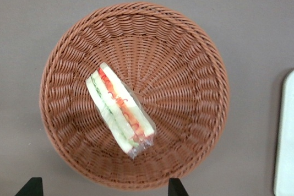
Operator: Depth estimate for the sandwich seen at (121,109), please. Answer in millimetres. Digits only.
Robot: 284
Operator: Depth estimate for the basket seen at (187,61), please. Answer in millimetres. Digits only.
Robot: 353
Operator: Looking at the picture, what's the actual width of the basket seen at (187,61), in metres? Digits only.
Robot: 0.288
